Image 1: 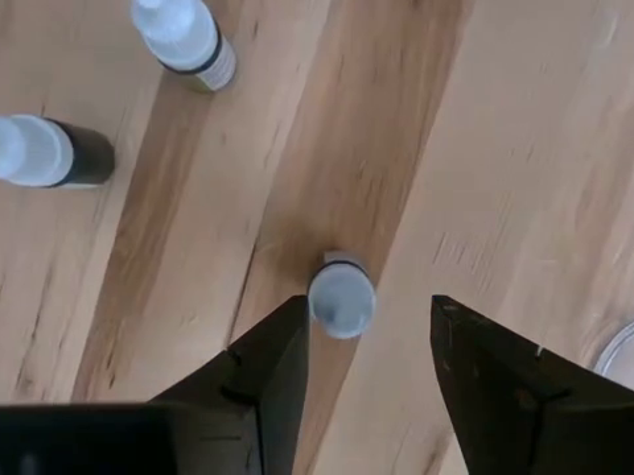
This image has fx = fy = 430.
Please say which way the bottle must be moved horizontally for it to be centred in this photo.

right

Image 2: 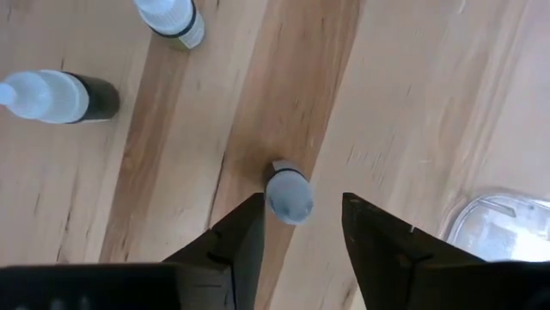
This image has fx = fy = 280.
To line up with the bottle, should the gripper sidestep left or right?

left

